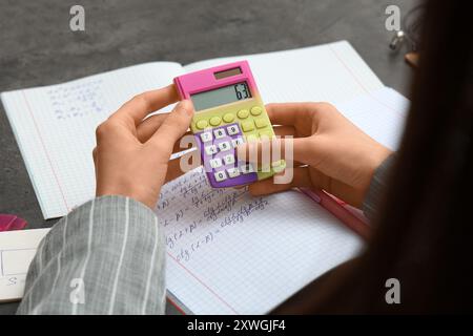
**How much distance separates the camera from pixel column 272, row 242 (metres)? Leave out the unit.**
0.904

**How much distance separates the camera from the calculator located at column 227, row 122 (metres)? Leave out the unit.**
0.942

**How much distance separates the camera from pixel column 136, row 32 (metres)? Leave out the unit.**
1.169

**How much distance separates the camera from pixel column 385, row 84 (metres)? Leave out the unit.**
1.116

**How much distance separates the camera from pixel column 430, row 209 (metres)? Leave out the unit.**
0.636

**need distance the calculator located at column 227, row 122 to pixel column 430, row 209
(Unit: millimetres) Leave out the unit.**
336

